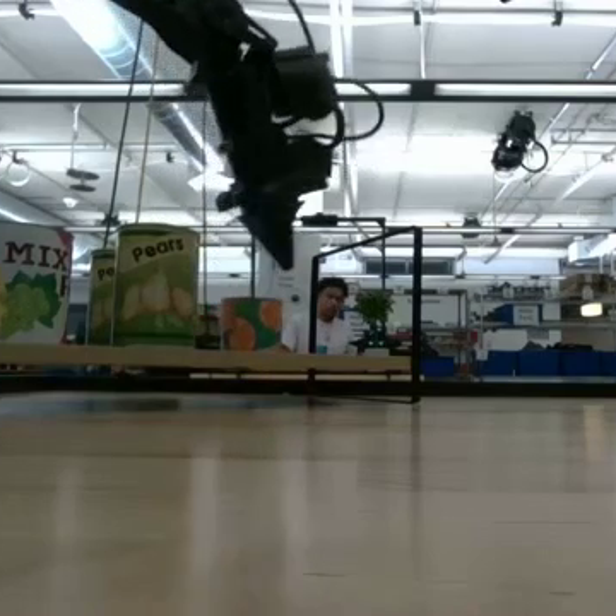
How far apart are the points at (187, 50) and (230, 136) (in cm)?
9.5
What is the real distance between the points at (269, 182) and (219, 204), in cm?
15.1
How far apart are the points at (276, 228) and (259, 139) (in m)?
0.092
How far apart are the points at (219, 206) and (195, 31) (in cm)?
18.6
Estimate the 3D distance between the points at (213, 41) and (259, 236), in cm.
19.4
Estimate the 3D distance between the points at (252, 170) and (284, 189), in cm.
7.5
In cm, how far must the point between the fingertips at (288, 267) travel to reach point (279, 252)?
2.4
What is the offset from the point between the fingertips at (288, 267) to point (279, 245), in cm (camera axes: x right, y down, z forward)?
-0.7, -2.2, -2.1
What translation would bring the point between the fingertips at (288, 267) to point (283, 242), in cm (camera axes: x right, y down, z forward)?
-0.3, -2.6, -2.0
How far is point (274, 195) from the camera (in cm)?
51.1
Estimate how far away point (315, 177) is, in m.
0.526
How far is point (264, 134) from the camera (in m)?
0.564
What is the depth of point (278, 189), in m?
0.509
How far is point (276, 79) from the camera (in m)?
0.578
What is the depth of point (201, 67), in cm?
53.8
